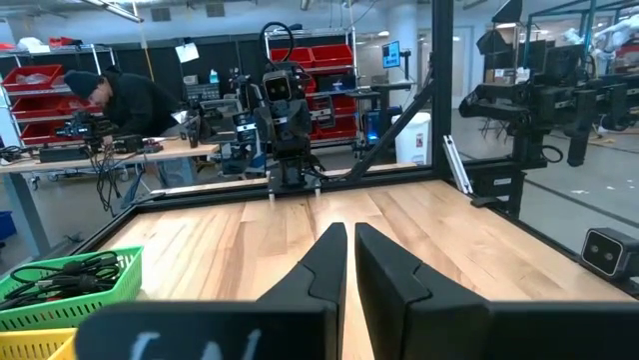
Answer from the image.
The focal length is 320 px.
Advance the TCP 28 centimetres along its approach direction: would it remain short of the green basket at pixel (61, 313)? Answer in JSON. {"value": false}
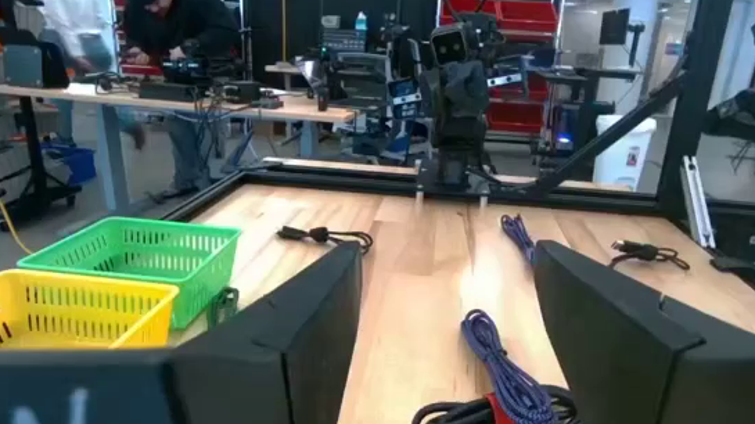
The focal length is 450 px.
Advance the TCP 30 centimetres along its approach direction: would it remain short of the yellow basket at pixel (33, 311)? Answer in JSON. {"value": false}
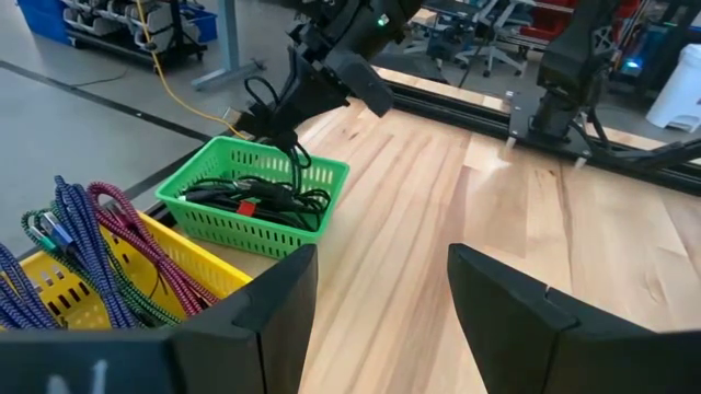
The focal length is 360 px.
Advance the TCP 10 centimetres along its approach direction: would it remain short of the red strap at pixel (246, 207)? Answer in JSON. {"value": true}
